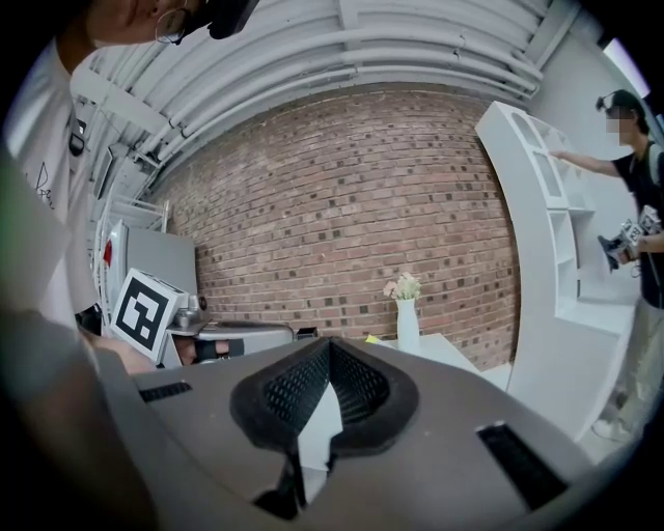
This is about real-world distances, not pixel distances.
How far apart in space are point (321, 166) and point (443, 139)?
80.0cm

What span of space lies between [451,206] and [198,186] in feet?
6.15

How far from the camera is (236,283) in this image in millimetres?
920

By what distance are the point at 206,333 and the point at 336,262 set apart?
709mm

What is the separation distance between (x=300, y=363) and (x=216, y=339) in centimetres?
10.7

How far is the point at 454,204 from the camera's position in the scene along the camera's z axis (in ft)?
2.30

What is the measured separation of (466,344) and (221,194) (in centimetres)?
187.4

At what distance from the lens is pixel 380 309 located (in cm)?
76.2

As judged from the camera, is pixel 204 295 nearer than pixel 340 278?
No

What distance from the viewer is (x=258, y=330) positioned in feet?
0.48

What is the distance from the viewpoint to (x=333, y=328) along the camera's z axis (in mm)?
802

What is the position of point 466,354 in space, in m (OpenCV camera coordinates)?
(0.755, 0.518, 0.654)

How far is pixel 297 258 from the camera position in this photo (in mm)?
849

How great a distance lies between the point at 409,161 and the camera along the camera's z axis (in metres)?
0.75

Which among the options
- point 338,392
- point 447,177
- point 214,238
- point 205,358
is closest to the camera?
point 338,392

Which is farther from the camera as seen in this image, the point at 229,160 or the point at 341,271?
the point at 229,160

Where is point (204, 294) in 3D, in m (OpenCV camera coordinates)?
(-0.963, 0.233, 0.976)

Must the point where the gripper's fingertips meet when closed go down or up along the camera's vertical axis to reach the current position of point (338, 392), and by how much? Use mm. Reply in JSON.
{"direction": "down", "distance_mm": 36}

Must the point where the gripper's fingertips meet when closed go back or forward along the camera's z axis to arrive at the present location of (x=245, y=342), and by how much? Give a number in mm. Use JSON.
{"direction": "forward", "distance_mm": 26}

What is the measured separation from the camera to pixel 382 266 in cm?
76.8

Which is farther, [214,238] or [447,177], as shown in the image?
[214,238]

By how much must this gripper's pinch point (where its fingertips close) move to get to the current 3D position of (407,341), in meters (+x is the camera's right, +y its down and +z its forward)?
(0.308, 0.267, 0.458)

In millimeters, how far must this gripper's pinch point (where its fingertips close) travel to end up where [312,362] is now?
23

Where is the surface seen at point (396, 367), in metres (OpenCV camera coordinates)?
(0.031, 0.052, 0.066)

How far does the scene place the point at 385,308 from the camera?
2.485ft

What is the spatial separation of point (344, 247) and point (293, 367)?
75.2cm

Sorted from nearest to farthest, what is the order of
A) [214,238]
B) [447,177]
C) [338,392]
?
[338,392] < [447,177] < [214,238]
